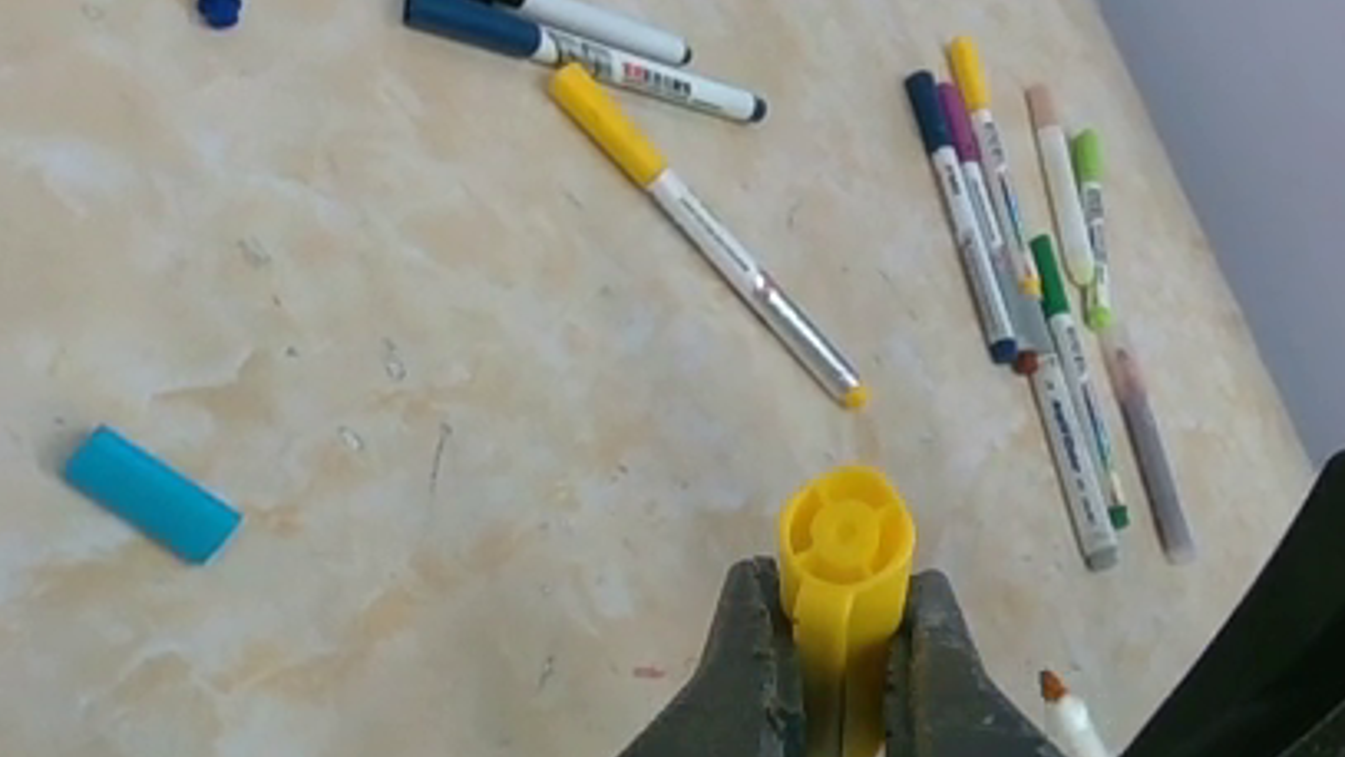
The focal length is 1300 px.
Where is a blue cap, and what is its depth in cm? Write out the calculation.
Pixel: (431, 11)
Edge pixels: (408, 3), (539, 40)
Apparent span = sqrt((539 - 408)^2 + (40 - 3)^2) = 136 px
Physical span: about 3.9 cm
Distance = focal length * physical span / apparent span = 1300 * 3.9 / 136 = 37.3 cm
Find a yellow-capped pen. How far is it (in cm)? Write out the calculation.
Pixel: (573, 87)
Edge pixels: (560, 74), (861, 404)
Apparent span = sqrt((861 - 560)^2 + (404 - 74)^2) = 447 px
Physical span: about 13.9 cm
Distance = focal length * physical span / apparent span = 1300 * 13.9 / 447 = 40.4 cm
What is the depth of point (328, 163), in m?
0.31
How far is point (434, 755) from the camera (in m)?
0.27
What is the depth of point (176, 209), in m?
0.28
